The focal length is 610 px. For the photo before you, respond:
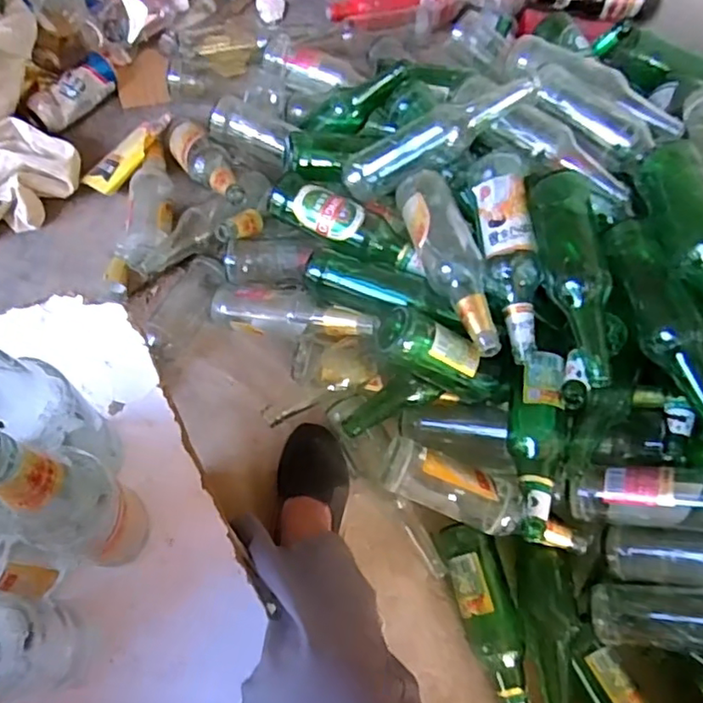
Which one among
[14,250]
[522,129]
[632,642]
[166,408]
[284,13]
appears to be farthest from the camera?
[284,13]

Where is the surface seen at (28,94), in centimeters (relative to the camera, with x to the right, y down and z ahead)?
(-54.7, -43.2, 101.2)

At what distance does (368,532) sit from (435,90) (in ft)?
2.047

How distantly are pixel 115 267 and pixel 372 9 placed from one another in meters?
0.683

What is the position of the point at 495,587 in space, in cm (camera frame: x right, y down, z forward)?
(17.5, 29.2, 74.6)

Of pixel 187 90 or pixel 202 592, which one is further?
pixel 187 90

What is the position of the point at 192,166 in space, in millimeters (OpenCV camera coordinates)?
(-239, -272, 904)

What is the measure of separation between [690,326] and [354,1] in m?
0.866

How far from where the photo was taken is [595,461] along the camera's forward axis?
0.802m

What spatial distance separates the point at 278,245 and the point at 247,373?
0.194 m

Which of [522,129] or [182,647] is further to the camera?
[522,129]

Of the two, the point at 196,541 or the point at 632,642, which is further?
the point at 632,642

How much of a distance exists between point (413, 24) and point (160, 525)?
1.041 meters

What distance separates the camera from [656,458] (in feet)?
2.594

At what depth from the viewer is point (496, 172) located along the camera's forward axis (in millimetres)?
784

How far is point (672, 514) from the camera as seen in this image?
0.714 meters

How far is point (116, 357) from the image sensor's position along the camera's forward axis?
569 mm

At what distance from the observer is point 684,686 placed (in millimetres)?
738

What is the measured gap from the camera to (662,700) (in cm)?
71.9

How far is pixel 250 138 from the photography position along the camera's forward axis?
0.897 meters

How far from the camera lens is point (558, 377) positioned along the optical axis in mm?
737

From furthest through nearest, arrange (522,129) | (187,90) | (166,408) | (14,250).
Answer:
1. (187,90)
2. (14,250)
3. (522,129)
4. (166,408)

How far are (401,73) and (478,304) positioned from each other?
366 mm
